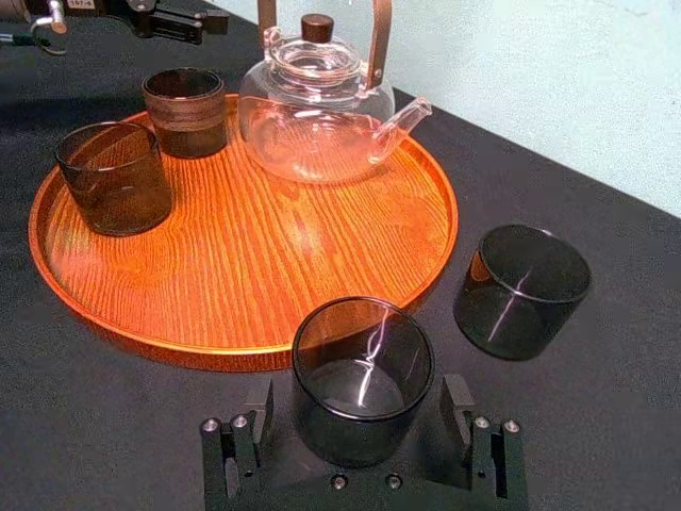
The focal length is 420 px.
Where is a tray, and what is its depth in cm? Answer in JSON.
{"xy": [246, 257], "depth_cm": 30.7}
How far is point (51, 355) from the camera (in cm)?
24.1
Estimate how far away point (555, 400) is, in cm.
24.6
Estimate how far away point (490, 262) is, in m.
0.28
